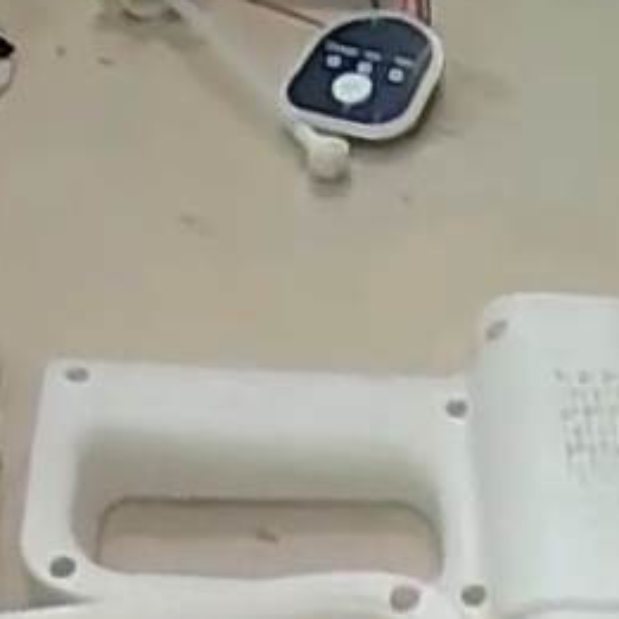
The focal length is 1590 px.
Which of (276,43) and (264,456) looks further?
(276,43)

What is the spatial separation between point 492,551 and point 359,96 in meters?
0.198

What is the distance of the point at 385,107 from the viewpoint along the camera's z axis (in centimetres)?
53.5

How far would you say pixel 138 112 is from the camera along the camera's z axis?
575 millimetres

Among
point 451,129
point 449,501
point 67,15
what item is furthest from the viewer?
point 67,15

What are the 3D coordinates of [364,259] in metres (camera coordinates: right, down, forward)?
(0.018, -0.017, 0.532)

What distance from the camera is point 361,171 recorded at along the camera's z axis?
0.539m

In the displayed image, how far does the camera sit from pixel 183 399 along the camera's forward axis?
445 mm

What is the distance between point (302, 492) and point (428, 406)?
0.041 m

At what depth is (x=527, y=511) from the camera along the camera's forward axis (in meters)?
0.409

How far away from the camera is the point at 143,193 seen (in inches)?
21.46

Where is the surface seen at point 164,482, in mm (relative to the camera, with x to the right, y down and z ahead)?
(-39, 47, 438)

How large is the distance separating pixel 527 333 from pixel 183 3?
21.7 centimetres

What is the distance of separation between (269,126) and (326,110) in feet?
0.066

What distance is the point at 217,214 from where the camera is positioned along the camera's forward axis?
540 mm

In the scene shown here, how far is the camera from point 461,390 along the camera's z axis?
1.429ft

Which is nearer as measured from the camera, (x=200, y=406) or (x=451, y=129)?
(x=200, y=406)

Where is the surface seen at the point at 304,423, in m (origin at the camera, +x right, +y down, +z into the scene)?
(-0.001, 0.031, 0.438)

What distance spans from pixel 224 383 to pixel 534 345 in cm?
8.7

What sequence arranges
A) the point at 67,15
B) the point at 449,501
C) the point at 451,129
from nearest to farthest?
1. the point at 449,501
2. the point at 451,129
3. the point at 67,15

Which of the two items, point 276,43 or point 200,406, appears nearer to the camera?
point 200,406

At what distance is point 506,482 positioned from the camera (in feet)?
1.370

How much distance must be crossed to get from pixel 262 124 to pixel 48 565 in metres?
0.195
